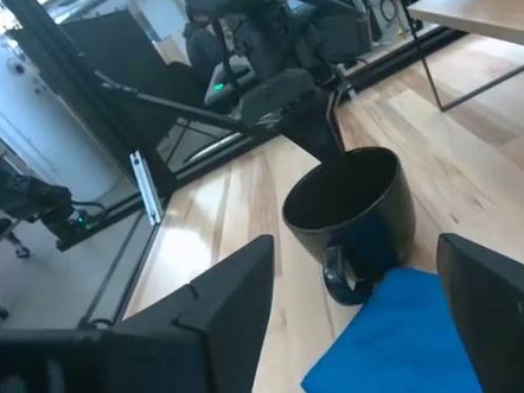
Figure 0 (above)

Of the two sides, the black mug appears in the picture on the right.
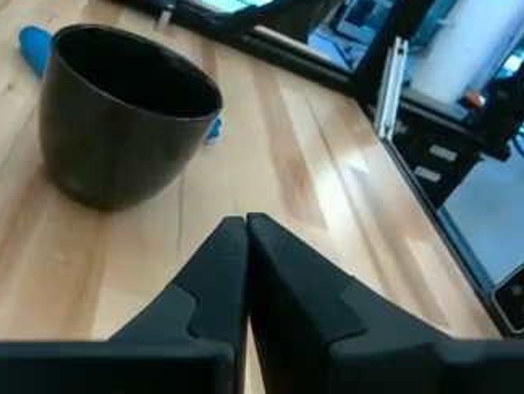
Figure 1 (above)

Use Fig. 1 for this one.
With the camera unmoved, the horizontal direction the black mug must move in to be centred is right.
